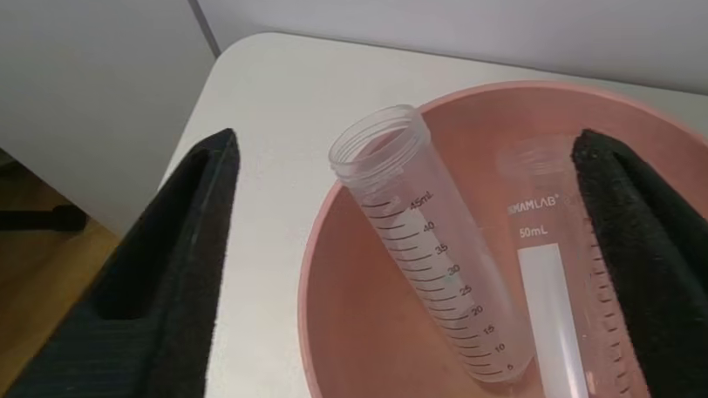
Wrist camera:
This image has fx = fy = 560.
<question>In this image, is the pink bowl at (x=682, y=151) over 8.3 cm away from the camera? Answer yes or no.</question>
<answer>yes</answer>
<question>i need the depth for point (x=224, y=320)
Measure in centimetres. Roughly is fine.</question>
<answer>25 cm</answer>
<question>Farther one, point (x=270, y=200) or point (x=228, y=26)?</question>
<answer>point (x=228, y=26)</answer>
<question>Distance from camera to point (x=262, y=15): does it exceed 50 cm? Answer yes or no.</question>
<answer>no</answer>
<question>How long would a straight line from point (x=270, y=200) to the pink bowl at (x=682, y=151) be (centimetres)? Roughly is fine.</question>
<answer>17 cm</answer>
